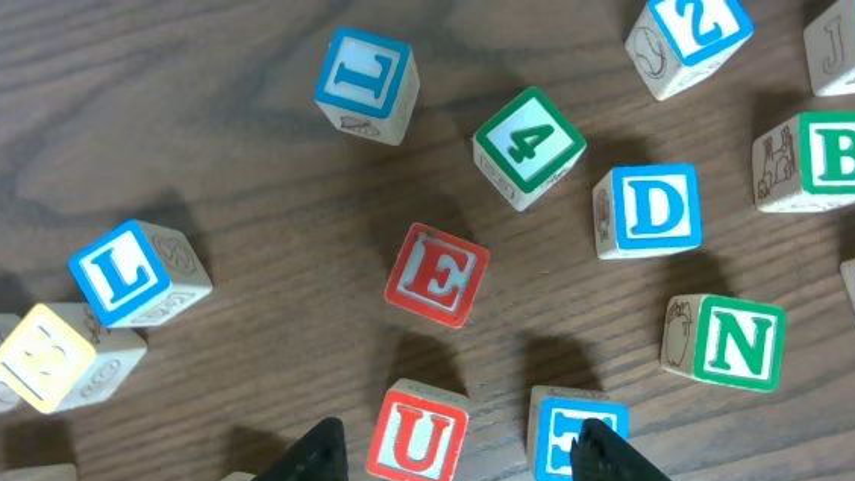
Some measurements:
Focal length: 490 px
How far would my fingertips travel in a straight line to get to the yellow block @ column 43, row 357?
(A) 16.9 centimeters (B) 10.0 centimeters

(A) 16.9 centimeters

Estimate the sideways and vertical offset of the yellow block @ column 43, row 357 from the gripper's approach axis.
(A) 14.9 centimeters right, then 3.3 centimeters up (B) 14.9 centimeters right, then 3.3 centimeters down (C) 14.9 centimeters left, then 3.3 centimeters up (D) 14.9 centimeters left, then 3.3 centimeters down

(D) 14.9 centimeters left, then 3.3 centimeters down

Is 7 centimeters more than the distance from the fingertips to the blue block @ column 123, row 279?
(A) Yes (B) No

(B) No

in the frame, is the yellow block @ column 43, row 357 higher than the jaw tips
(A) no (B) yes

(B) yes

